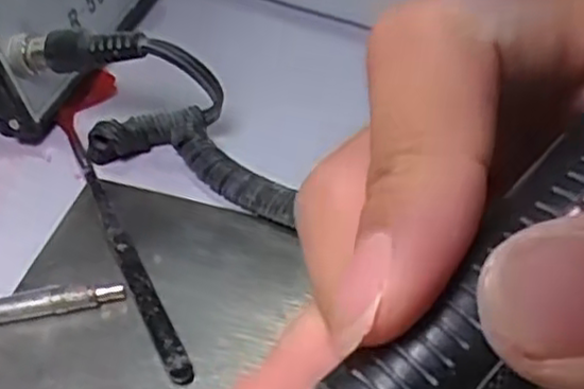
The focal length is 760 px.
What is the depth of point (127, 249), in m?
0.297
